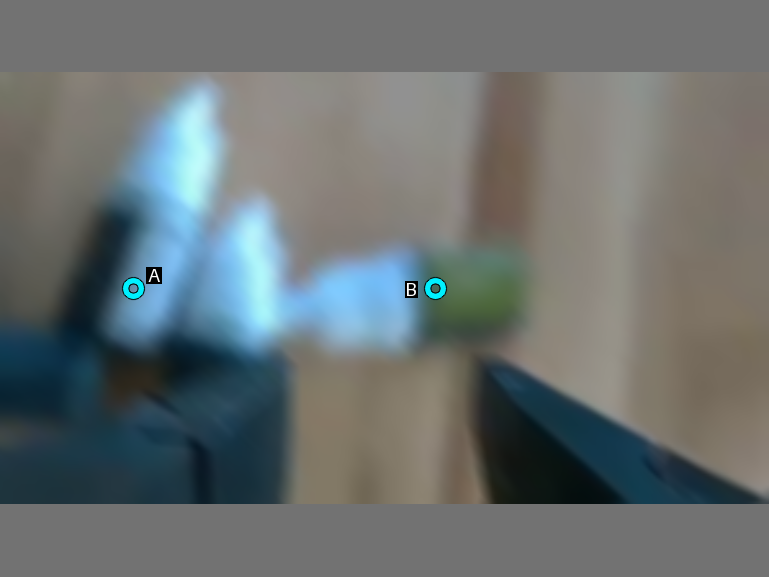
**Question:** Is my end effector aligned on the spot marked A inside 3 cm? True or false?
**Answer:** false

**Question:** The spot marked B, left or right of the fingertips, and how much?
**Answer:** 1.1 cm to the right

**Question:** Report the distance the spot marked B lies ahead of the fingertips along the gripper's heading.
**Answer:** around 3.5 cm

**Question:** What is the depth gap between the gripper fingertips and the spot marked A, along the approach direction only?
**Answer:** around 1.7 cm

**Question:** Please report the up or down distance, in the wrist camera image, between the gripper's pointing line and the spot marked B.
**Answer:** 0.2 cm up

